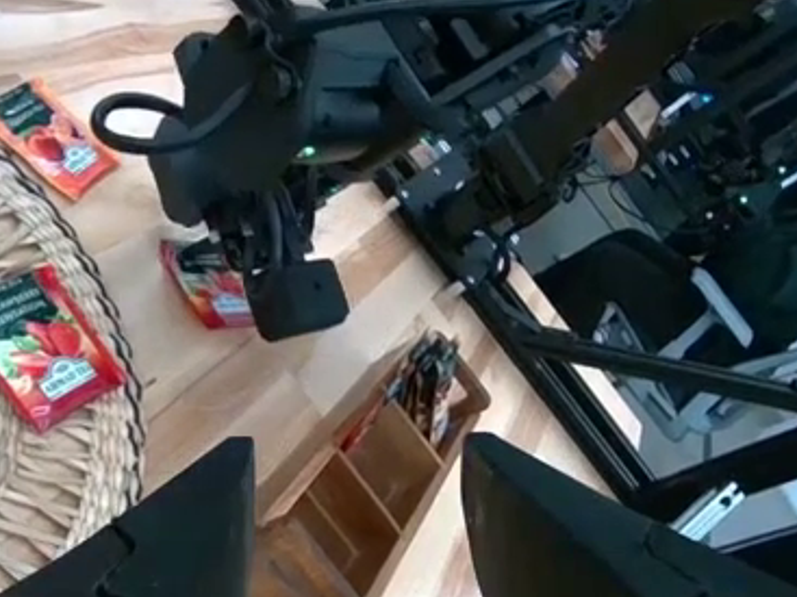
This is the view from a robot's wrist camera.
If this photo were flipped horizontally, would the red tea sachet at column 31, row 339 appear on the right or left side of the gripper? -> Right.
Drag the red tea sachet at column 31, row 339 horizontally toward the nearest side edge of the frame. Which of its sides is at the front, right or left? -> Left.
